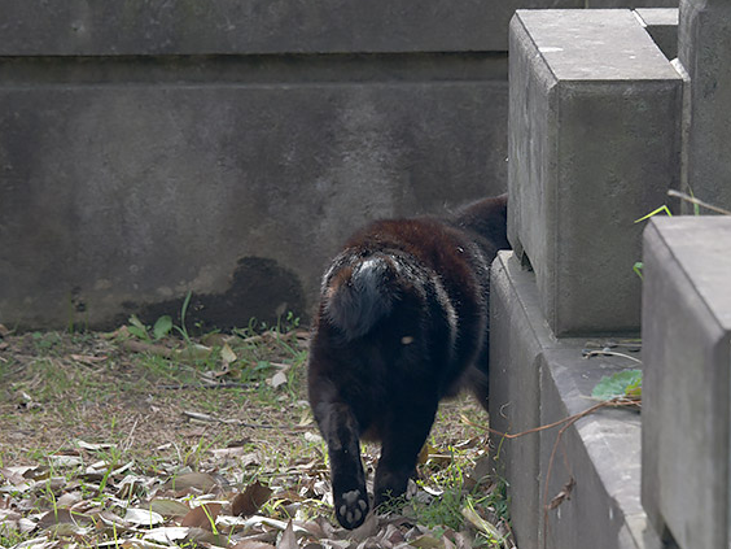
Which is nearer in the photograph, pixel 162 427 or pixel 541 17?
pixel 541 17

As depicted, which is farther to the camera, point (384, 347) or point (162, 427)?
point (162, 427)

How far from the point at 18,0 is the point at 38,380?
1584 millimetres

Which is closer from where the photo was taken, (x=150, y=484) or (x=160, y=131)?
(x=150, y=484)

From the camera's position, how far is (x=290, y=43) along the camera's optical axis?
12.7 m

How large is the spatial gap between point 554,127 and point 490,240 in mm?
3245

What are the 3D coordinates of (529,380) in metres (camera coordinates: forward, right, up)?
(8.07, 0.44, -0.29)

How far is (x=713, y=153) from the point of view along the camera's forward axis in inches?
306

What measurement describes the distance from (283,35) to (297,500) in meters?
3.24

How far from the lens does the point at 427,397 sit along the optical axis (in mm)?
9700

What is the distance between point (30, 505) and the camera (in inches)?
384

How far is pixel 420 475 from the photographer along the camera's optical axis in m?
10.4

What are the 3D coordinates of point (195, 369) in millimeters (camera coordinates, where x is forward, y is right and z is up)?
(12492, -712, -395)

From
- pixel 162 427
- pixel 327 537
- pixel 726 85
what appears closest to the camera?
pixel 726 85

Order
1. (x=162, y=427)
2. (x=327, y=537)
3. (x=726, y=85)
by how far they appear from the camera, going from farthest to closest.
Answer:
1. (x=162, y=427)
2. (x=327, y=537)
3. (x=726, y=85)

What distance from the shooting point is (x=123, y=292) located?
1316cm

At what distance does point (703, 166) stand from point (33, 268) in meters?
5.75

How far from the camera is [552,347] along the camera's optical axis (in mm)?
7759

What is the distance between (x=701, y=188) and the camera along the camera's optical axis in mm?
7784

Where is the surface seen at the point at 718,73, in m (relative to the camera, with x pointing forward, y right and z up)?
(7.72, 0.92, 0.52)

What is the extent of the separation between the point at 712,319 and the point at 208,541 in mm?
4960

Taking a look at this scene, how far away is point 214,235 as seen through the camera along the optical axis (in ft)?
43.0

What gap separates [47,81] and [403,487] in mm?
3716
